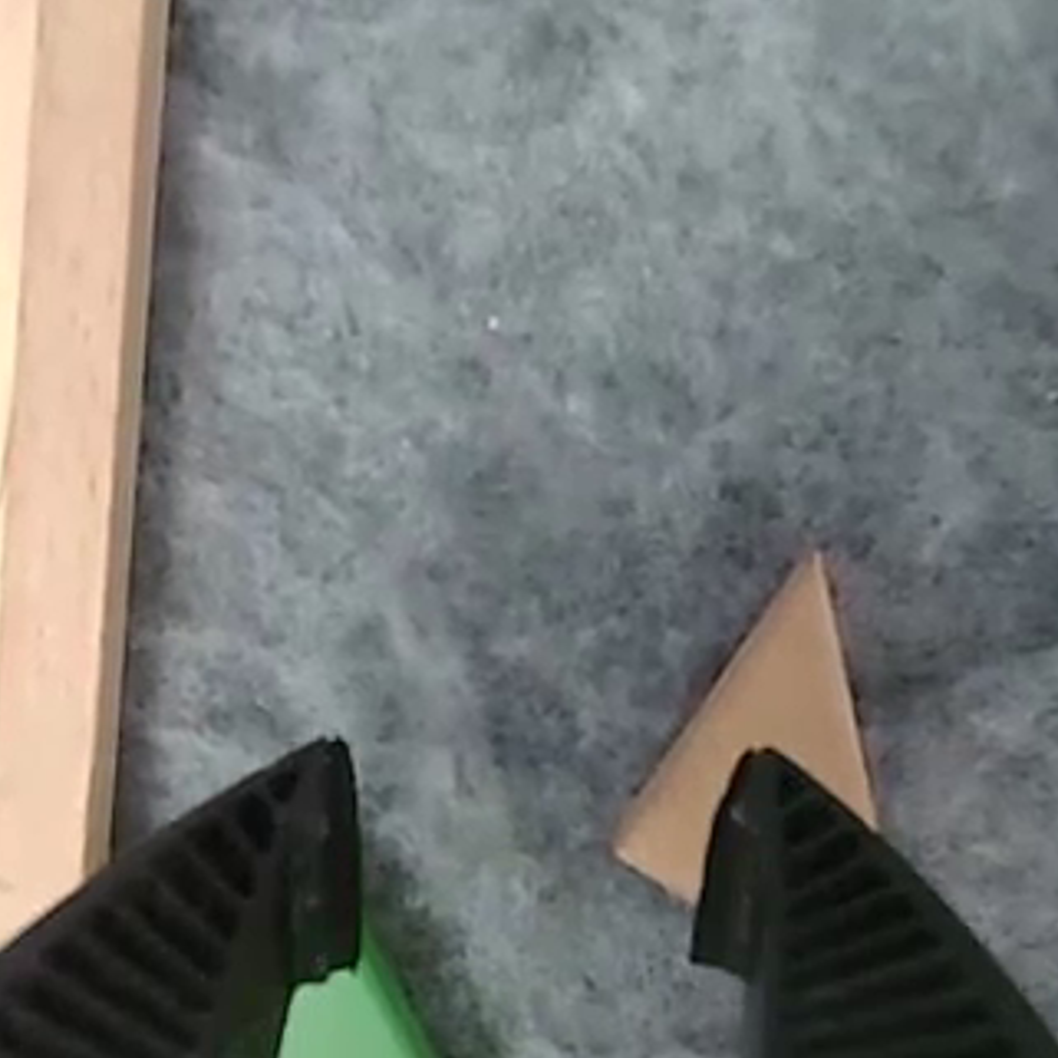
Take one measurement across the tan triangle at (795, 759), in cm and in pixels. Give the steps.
Real span ≈ 1.9 cm
Edge pixels: (707, 698), (872, 813)
Apparent span = √((872 - 707)² + (813 - 698)²) = 201 px
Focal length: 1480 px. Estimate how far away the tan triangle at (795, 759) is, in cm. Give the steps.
Depth = focal length · real span / apparent span = 1480 · 1.9 / 201 = 14.0 cm
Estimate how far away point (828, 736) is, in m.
0.140
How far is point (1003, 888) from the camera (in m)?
0.149
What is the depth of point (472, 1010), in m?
0.151
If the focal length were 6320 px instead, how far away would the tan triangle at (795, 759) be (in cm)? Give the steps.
Depth = focal length · real span / apparent span = 6320 · 1.9 / 201 = 59.7 cm
